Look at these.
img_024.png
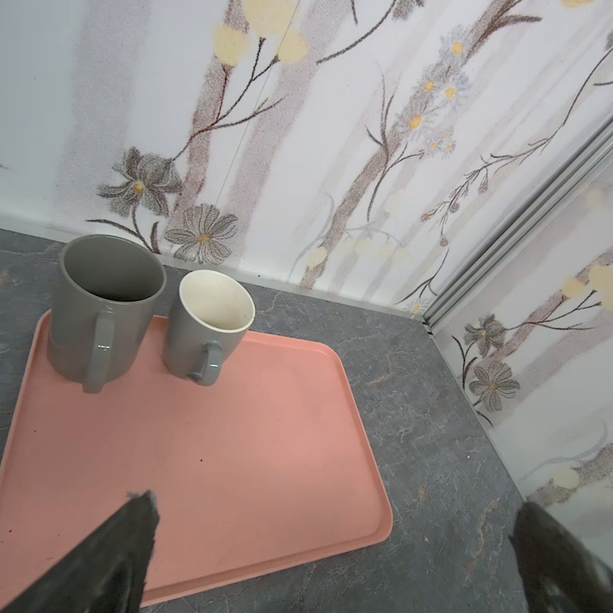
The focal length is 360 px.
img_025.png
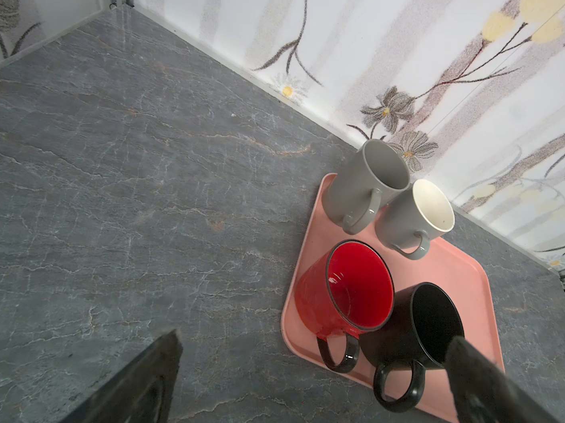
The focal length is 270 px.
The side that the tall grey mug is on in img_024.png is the left.
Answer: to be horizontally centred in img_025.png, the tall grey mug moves left.
